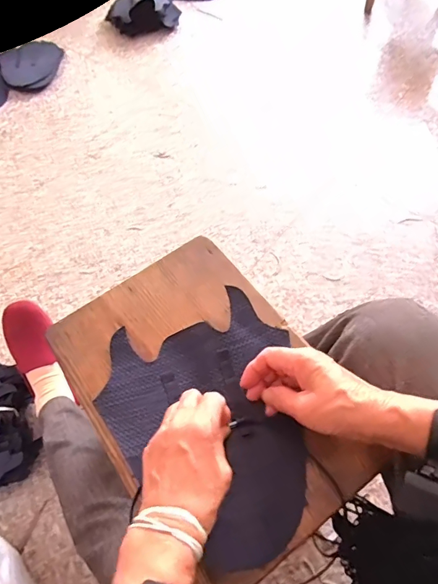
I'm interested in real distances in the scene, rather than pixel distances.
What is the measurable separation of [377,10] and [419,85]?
0.419m

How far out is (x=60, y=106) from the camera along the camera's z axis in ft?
4.459

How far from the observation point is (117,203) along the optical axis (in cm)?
113.4

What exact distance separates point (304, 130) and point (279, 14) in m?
0.606

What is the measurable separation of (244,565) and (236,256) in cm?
74.3

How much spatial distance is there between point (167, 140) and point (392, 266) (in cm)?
71.2

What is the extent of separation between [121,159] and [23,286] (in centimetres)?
44.9

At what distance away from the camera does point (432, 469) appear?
0.320 m

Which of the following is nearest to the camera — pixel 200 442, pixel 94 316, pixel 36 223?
pixel 200 442

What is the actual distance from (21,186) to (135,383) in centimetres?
93.7

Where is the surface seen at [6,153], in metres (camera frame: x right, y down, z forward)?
(-0.614, -0.401, 1.252)

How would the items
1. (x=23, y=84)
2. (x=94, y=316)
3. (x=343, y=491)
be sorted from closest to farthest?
(x=343, y=491)
(x=94, y=316)
(x=23, y=84)

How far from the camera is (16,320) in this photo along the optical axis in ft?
2.570

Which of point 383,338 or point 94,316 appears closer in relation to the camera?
point 383,338

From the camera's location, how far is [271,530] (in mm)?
381

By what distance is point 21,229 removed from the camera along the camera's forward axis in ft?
3.626

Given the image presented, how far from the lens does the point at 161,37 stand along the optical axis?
150.3 centimetres

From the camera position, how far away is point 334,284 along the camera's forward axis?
96.8 centimetres

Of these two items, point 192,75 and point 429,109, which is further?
point 192,75

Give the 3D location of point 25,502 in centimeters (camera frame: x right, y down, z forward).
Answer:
(-35.5, 38.5, 79.8)

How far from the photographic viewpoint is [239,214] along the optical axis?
42.51 inches

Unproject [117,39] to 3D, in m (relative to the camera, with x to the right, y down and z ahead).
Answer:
(-0.353, -0.875, 1.493)

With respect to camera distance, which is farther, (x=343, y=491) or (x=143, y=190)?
(x=143, y=190)
